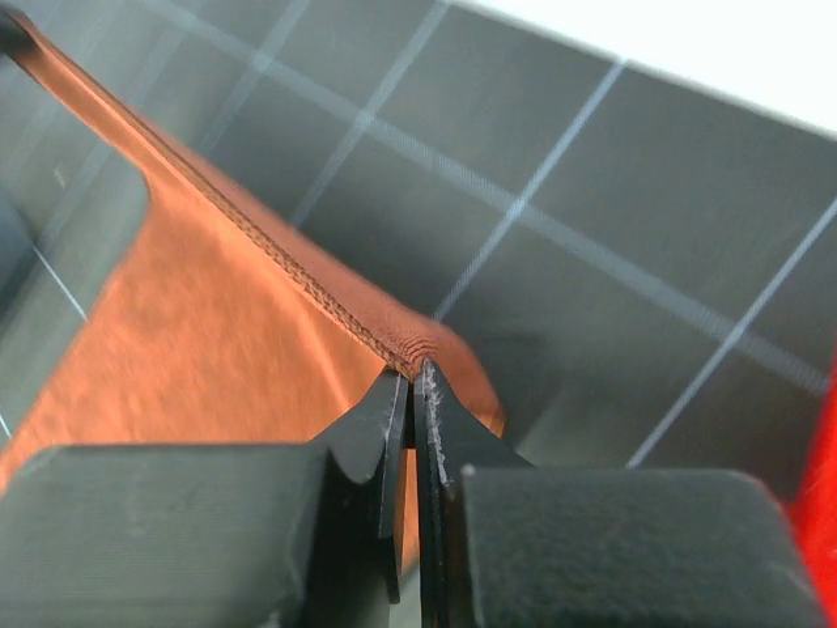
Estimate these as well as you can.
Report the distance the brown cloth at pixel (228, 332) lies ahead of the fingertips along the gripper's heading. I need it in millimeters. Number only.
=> 97
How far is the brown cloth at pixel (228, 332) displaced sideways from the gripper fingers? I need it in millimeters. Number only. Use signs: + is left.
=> 108
